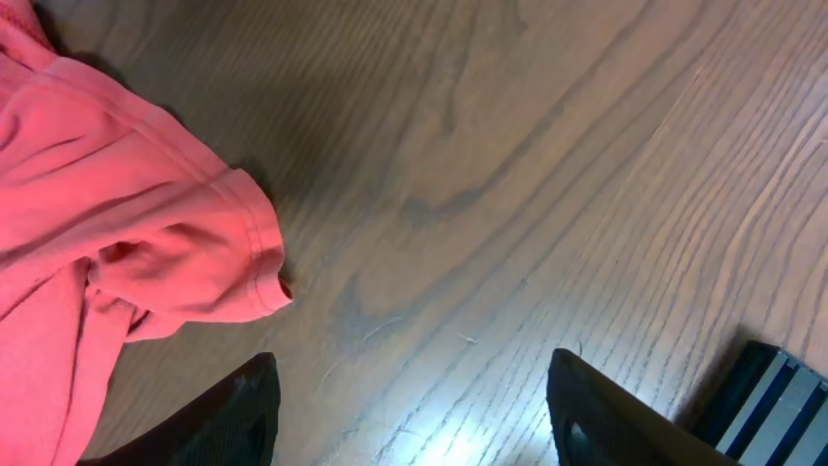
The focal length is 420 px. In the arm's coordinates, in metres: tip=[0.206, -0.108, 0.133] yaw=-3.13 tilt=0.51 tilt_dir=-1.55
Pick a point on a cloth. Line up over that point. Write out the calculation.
Cloth: pixel (142, 238)
Going straight down, the gripper lands at: (412, 313)
Error right in the picture ~ -0.144 m
Error up in the picture ~ 0.040 m
Picture right, in the arm's axes = (cos(yaw), sin(yaw)) = (cos(-3.13), sin(-3.13)) = (-1.000, -0.012)
Picture up, in the arm's axes = (-sin(yaw), cos(yaw)) = (0.012, -1.000)
Move = error right * picture right + error up * picture up = -0.144 * (-1.000, -0.012) + 0.040 * (0.012, -1.000) = (0.144, -0.038) m
New position = tip + move = (0.206, -0.108) + (0.144, -0.038) = (0.350, -0.146) m
Distance to move = sqrt(0.144**2 + (-0.038)**2) = 0.149 m
Lined up to begin with (within 0.02 m)? 0.149 >= 0.02, so no
